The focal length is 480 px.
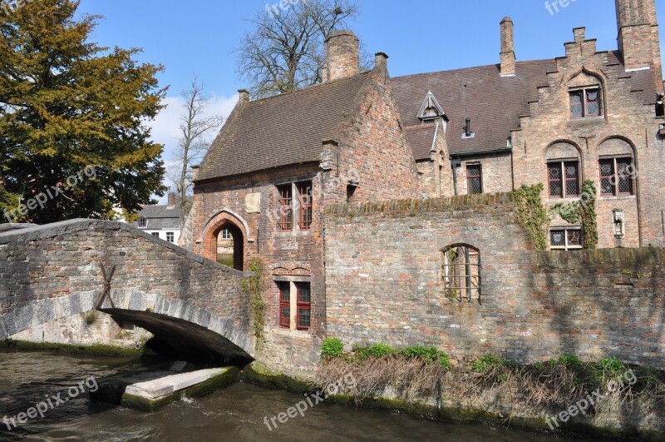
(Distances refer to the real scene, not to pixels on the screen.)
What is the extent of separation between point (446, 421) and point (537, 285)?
3.71m

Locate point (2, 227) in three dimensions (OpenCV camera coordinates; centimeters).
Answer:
(-727, 15, 1051)

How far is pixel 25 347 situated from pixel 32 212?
21.6 feet

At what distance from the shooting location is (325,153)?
13.2 metres

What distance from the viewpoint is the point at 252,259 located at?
1486 centimetres

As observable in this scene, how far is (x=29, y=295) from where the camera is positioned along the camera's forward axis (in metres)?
8.70

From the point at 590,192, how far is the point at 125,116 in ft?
58.7

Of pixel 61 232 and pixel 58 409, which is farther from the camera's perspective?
pixel 58 409

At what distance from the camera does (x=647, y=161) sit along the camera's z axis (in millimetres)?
18250

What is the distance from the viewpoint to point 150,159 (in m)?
18.4

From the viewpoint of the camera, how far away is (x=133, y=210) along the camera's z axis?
1909cm

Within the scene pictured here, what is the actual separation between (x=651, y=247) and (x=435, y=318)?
185 inches

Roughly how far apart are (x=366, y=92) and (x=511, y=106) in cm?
1111

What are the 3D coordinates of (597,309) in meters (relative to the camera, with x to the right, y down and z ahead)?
(5.49, 1.83, 9.90)

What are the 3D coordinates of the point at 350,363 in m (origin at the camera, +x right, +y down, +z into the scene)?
(0.46, 3.63, 12.20)

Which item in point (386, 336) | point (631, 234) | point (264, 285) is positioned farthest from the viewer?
point (631, 234)

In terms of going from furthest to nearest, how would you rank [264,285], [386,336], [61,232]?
[264,285]
[386,336]
[61,232]

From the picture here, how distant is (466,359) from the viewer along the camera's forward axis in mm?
10984

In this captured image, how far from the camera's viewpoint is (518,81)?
2419cm

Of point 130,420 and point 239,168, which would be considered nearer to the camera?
point 130,420

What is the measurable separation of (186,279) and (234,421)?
377 centimetres

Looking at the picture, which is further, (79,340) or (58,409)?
(79,340)

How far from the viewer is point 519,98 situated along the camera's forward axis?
75.6 ft
